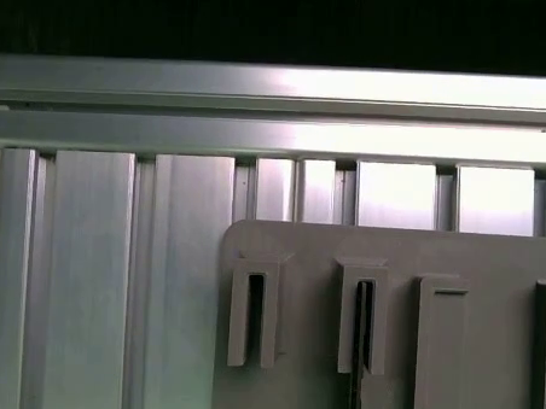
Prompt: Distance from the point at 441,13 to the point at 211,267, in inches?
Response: 38.2 in

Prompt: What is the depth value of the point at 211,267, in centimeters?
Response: 18.6 cm

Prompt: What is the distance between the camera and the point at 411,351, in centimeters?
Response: 17.2 cm

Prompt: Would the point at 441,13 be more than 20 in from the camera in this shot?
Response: Yes

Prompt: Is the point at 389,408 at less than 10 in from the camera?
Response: Yes

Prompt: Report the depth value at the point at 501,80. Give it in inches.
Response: 7.3 in

